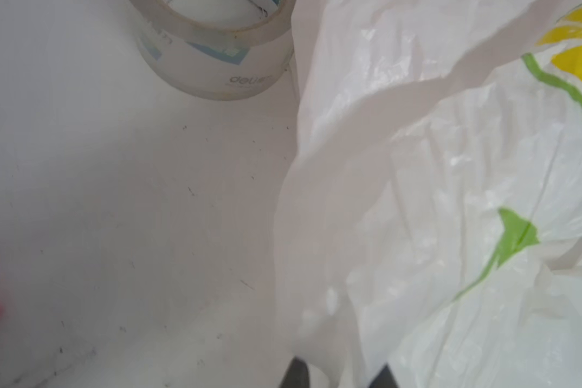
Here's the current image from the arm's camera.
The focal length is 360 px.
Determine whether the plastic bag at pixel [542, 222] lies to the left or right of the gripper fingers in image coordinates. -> right
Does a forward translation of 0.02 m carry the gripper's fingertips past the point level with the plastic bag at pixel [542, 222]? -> no
